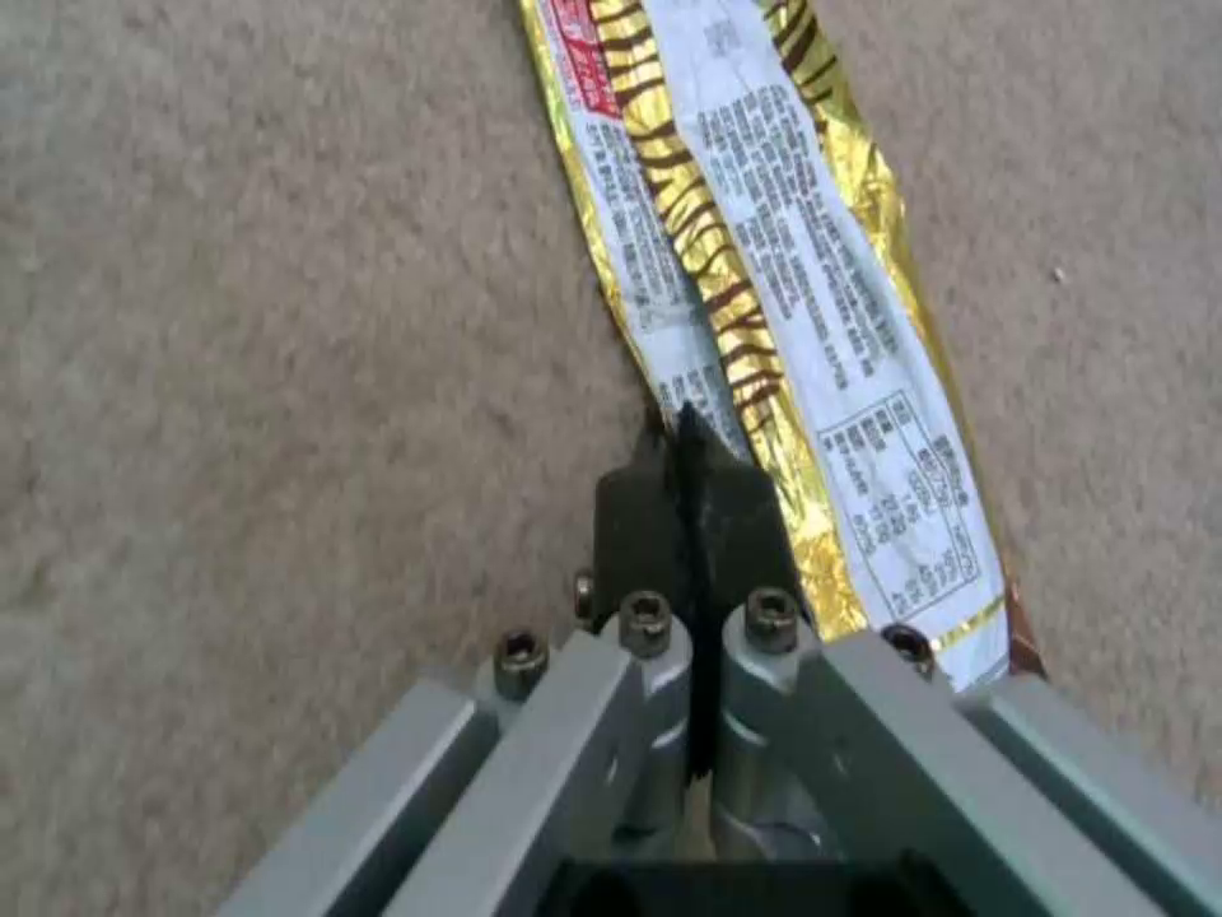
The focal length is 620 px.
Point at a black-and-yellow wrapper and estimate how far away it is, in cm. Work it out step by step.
Position in the image: (770, 182)
Opposite edges: (720, 362), (913, 269)
Apparent size = √((913 - 720)² + (362 - 269)²) = 214 px
Real size ≈ 4.8 cm
Depth = focal length × real size / apparent size = 620 × 4.8 / 214 = 13.9 cm
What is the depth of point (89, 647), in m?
0.084
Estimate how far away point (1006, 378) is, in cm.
14.5
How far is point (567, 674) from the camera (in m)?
0.081
